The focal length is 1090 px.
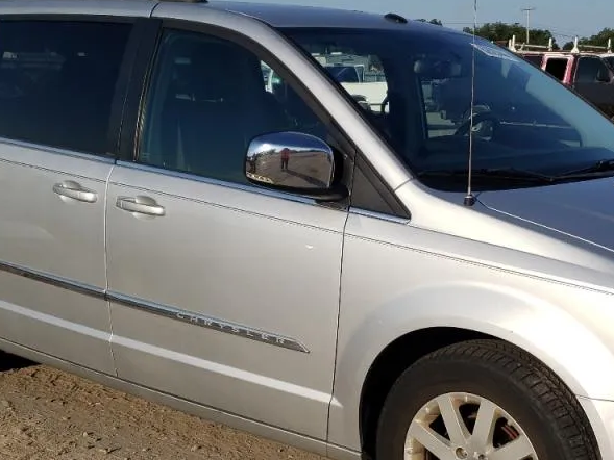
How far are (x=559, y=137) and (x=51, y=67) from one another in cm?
214

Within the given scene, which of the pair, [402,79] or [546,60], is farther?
[546,60]

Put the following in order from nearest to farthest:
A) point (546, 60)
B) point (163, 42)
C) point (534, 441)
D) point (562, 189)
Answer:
1. point (534, 441)
2. point (562, 189)
3. point (163, 42)
4. point (546, 60)

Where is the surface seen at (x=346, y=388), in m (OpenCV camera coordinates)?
(0.13, 0.52, 3.53)

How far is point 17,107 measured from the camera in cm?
479

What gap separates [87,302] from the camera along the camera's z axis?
4.34 metres

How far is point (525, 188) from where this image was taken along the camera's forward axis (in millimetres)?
3590

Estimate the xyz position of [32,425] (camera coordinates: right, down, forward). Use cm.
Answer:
(-119, 85, 479)

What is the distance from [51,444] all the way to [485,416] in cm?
213

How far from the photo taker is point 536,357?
3059mm

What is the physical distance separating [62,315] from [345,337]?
1.49 m

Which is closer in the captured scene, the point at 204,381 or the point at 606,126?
the point at 204,381

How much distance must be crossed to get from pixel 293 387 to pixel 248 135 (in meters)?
0.93

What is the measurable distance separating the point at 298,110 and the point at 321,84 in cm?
12

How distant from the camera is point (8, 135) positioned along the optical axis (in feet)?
15.6

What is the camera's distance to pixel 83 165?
4.34m

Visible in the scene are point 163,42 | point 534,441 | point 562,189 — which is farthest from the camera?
point 163,42

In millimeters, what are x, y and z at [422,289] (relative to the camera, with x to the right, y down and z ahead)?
(354, 183, 3302)

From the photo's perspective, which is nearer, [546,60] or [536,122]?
[536,122]

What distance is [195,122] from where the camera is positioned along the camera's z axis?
13.5 ft

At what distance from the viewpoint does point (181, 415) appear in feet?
16.0

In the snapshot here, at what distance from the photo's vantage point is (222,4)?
4343 millimetres

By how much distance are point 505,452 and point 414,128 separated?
3.98 feet
